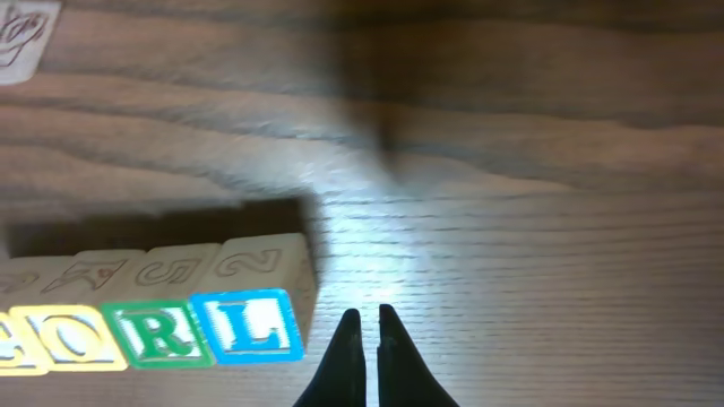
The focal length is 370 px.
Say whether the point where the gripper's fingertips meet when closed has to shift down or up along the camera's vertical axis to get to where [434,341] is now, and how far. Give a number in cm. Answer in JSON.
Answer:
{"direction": "down", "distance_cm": 2.4}

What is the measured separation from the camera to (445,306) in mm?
144

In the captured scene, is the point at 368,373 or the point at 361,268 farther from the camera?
the point at 368,373

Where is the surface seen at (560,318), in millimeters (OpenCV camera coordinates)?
(80, 46, 143)

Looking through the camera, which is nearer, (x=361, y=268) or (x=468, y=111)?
(x=468, y=111)

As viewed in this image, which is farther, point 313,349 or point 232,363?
point 313,349

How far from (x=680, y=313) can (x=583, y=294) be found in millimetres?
39

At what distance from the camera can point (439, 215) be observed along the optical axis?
0.126 m

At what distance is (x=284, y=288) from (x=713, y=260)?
14.8cm

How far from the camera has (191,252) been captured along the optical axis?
0.131 metres

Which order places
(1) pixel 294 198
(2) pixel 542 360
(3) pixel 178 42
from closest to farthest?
1. (3) pixel 178 42
2. (1) pixel 294 198
3. (2) pixel 542 360

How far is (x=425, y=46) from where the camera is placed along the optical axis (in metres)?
0.102

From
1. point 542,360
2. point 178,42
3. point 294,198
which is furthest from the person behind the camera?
point 542,360

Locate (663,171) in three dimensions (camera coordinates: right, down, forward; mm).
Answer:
(96, -10, 114)

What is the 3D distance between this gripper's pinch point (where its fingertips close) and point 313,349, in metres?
0.073

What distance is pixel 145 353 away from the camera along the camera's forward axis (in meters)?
0.120

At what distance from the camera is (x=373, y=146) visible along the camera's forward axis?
11.6 cm

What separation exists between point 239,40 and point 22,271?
11.8 centimetres

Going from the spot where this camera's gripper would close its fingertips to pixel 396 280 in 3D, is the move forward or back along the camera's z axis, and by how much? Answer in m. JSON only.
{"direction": "forward", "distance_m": 0.044}

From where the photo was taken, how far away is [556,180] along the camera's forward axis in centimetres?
11.8

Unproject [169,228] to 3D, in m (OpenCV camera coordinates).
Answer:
(-0.069, 0.010, 0.134)

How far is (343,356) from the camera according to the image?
6.8cm

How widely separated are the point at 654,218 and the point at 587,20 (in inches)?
2.79

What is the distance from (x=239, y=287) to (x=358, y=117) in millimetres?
62

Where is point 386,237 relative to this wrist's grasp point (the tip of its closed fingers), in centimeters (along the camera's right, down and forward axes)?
(1.0, -2.2, 3.6)

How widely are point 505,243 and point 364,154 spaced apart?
5.9 centimetres

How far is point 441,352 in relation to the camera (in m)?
0.155
